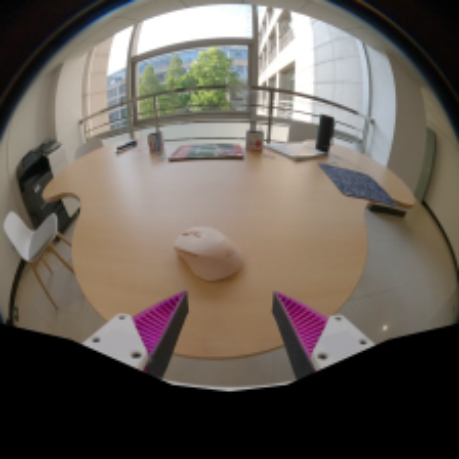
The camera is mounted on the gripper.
Tell me how wide the pale beige mouse seen at x=207, y=253 is.
[A] 0.06m
[B] 0.03m
[C] 0.04m
[D] 0.09m
D
whats closer to the camera the pale beige mouse seen at x=207, y=253 or the round wooden table seen at x=123, y=216
[A] the pale beige mouse
[B] the round wooden table
A
